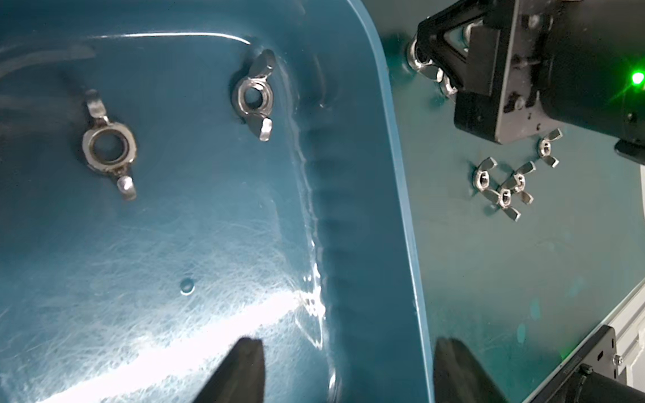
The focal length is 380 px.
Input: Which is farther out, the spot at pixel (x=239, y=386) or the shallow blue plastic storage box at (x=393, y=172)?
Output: shallow blue plastic storage box at (x=393, y=172)
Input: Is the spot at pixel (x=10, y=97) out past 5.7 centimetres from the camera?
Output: Yes.
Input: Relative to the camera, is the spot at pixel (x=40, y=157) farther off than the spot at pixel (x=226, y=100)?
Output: No.
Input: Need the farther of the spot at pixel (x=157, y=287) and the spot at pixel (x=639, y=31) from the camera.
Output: spot at pixel (x=157, y=287)
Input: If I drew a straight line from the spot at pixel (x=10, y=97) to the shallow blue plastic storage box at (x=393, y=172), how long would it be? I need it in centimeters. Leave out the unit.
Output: 14.6
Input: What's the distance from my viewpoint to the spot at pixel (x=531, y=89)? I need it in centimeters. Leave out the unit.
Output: 15.8
